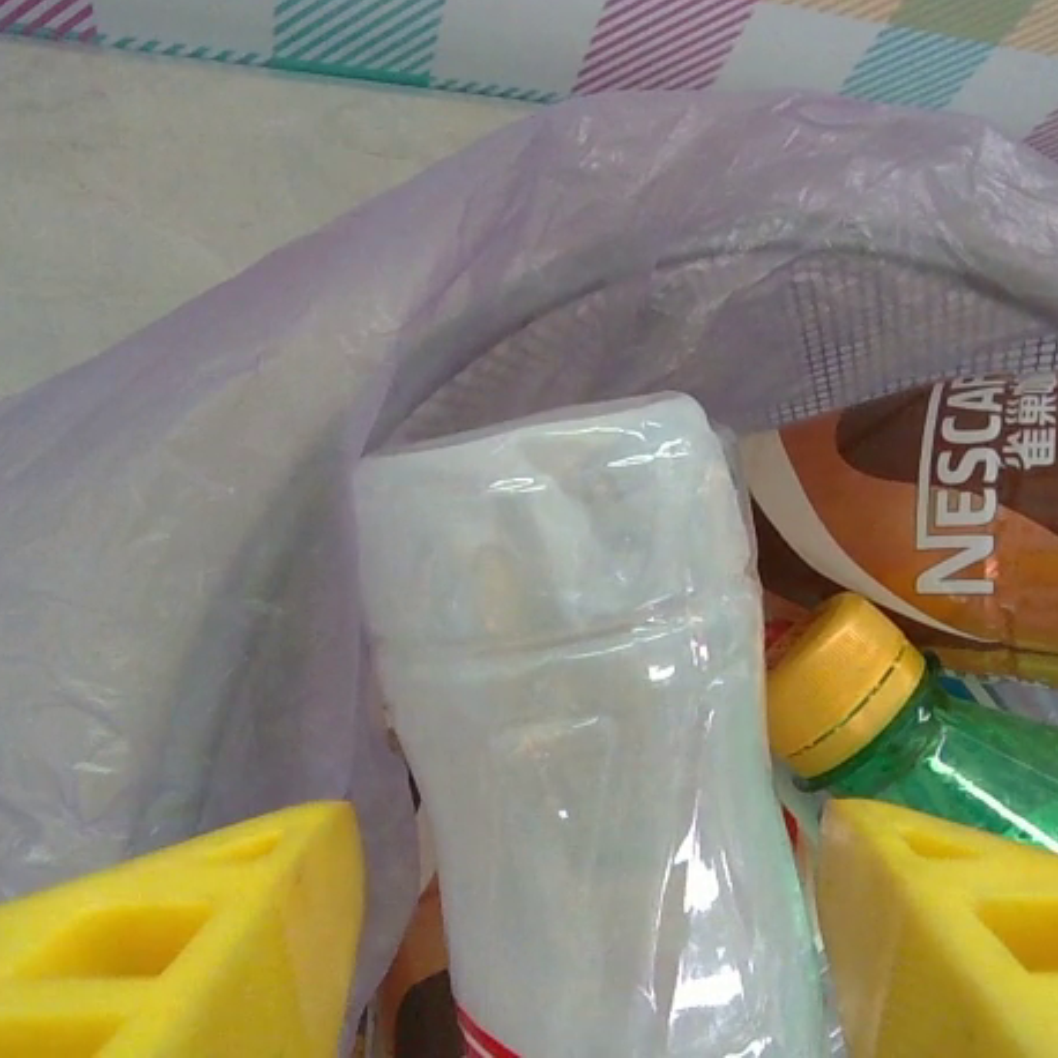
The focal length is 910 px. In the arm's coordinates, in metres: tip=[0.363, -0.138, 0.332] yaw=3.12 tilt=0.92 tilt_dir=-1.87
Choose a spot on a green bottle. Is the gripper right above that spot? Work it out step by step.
Green bottle: at (1010, 795)
Where the gripper would land: (533, 859)
Gap right in the image ≈ 0.077 m
Gap up in the image ≈ 0.010 m
Image right, in the arm's axes = (cos(yaw), sin(yaw)) = (cos(3.12), sin(3.12)) = (-1.000, 0.022)
Image up, in the arm's axes = (-sin(yaw), cos(yaw)) = (-0.022, -1.000)
Move = gap right × image right + gap up × image up = 0.077 × (-1.000, 0.022) + 0.010 × (-0.022, -1.000) = (-0.077, -0.008) m
Goal = tip + move = (0.363, -0.138) + (-0.077, -0.008) = (0.286, -0.146) m
Length of the move = √((-0.077)² + (-0.008)²) = 0.077 m
Lined up (within 0.02 m)? 0.077 ≥ 0.02, so no
